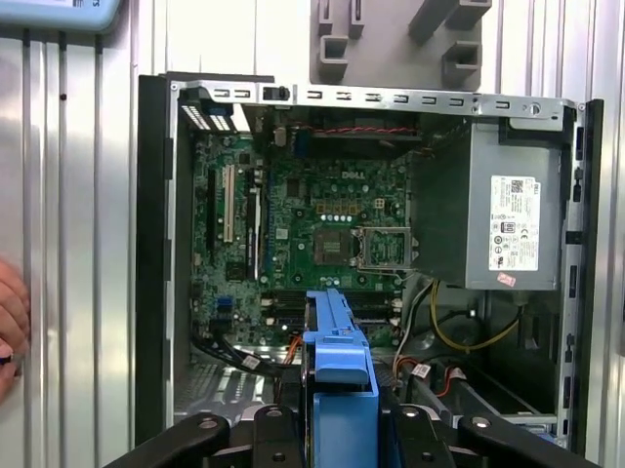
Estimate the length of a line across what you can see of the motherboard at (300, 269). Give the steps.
Physical size: about 19.9 cm
Edge pixels: (299, 332), (304, 158)
Size in the image = sqrt((304 - 299)^2 + (332 - 158)^2) = 174 px
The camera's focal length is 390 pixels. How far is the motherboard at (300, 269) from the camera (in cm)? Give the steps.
Distance = focal length * physical size / size in the image = 390 * 19.9 / 174 = 44.6 cm
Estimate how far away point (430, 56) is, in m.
0.463
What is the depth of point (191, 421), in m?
0.108
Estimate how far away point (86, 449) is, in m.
0.458
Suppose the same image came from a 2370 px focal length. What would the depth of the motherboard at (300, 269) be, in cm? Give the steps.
Distance = focal length * physical size / size in the image = 2370 * 19.9 / 174 = 271.1 cm
